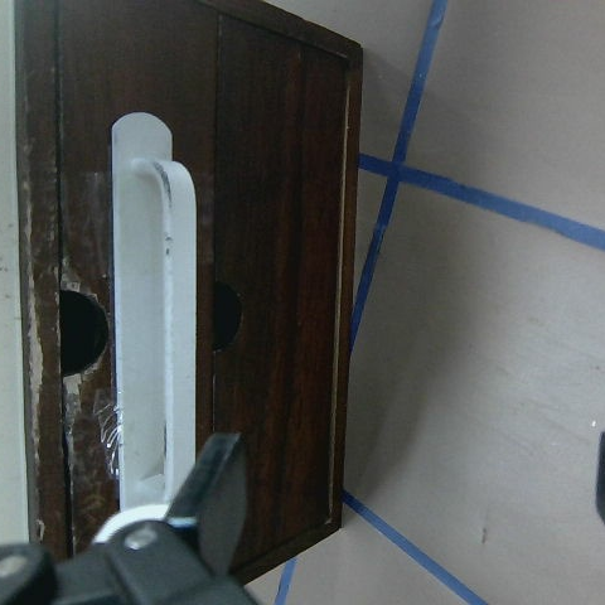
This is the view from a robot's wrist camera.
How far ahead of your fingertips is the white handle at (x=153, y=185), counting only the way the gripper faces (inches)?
5.0 in
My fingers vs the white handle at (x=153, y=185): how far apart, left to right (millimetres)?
left 118 mm
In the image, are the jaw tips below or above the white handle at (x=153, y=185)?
below
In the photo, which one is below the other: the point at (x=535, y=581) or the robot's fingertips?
the point at (x=535, y=581)
